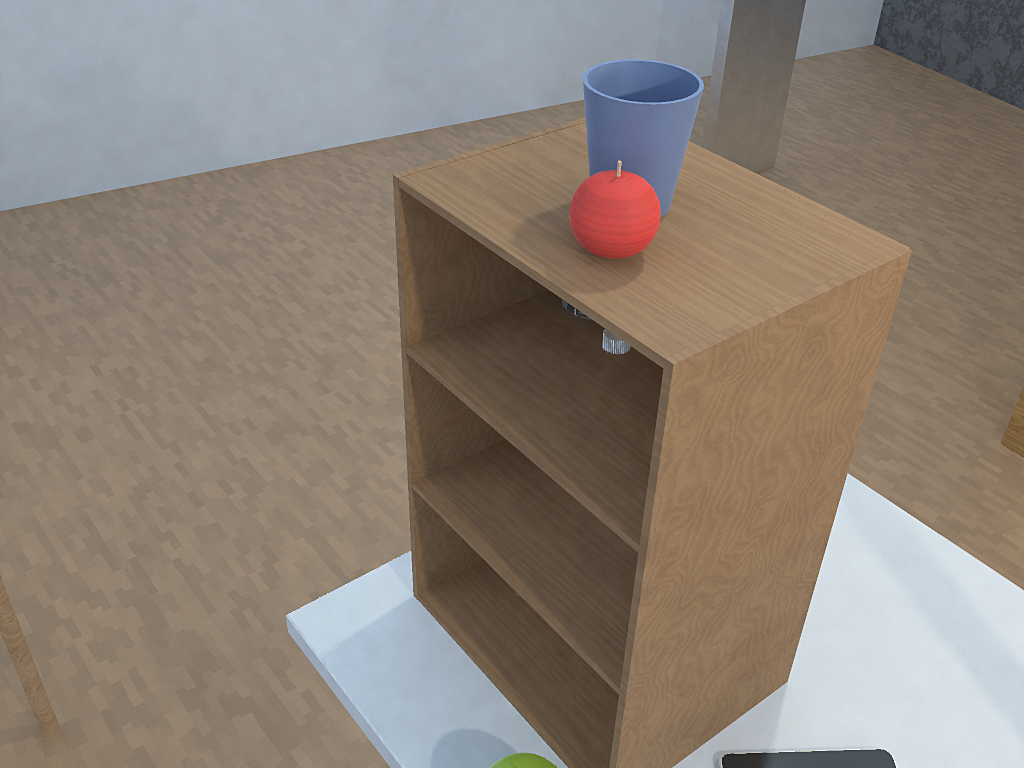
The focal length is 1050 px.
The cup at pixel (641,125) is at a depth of 69.6 cm.
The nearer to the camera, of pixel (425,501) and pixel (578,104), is pixel (425,501).
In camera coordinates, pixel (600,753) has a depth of 93.5 cm.
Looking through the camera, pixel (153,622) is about 189.1 cm away.
